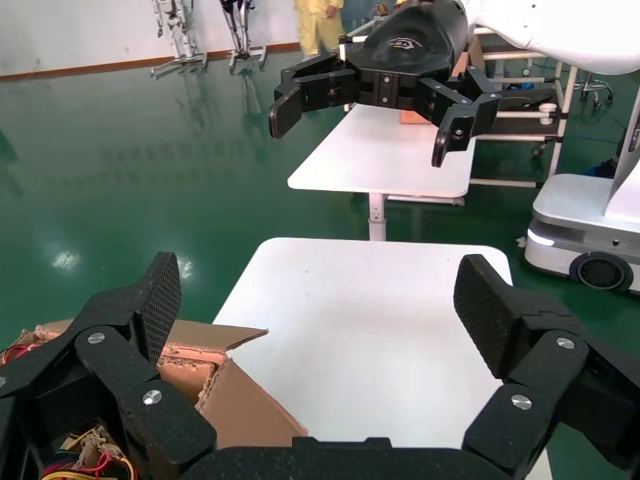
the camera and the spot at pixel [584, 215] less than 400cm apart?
yes
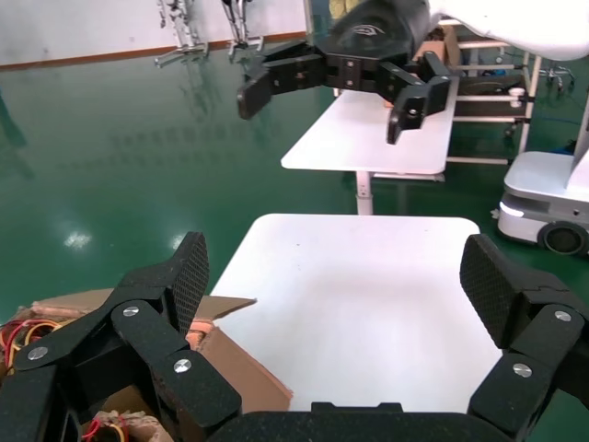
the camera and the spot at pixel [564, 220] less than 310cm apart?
yes
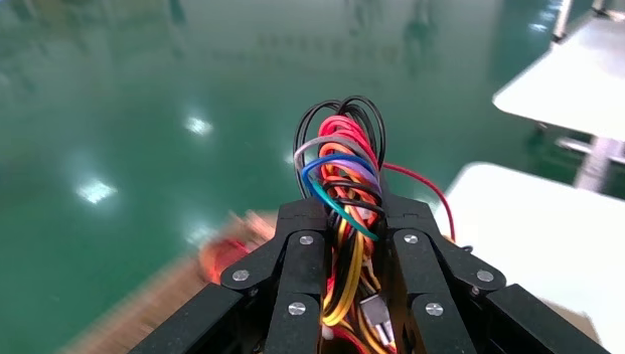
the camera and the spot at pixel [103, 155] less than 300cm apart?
yes
